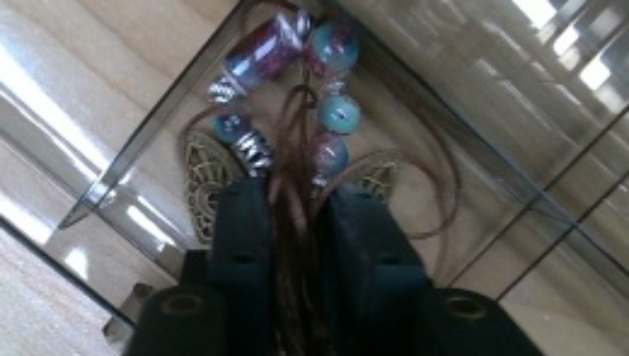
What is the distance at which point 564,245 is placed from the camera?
0.407ft

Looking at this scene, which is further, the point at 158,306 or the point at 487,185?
the point at 487,185

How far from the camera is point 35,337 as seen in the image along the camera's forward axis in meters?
0.116

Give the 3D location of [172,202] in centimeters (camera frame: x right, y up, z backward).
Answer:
(-3.2, -0.5, -11.5)

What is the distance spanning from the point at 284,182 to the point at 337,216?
0.036 ft

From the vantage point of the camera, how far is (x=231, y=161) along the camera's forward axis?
0.301 ft

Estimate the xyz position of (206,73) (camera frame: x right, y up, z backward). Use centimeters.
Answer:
(-2.3, 2.2, -11.1)

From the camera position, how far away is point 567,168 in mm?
122

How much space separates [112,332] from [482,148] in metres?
0.094

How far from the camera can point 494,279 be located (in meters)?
0.124

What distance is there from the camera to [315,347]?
0.091 meters

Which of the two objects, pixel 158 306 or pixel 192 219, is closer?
pixel 158 306

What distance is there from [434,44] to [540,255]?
53 mm

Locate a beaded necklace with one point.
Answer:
[296, 98]

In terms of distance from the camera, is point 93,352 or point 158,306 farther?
point 93,352

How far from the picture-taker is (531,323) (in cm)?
12.6

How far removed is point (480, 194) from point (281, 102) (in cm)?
5.3

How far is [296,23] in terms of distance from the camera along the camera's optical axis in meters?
0.093
